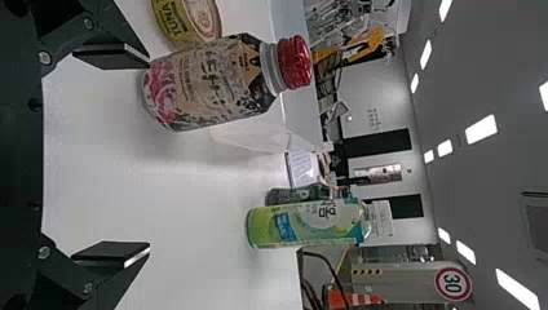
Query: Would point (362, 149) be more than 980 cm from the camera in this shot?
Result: No
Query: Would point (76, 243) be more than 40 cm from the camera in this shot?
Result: No
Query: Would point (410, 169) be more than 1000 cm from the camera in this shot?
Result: No
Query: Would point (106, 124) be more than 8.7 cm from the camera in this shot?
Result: Yes
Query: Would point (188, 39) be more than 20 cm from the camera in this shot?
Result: Yes
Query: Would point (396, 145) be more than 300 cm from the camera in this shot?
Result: Yes
